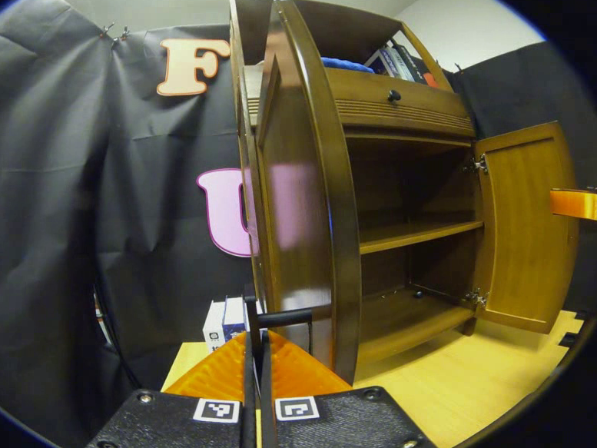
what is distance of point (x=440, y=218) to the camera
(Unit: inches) 25.6 inches.
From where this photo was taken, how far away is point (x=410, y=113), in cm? 40.3 centimetres.
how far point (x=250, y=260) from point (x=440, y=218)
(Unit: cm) 59.6 centimetres.
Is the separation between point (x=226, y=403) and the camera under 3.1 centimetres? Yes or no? No.
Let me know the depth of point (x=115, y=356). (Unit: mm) 421 millimetres.
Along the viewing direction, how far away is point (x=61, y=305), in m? 0.289 metres.
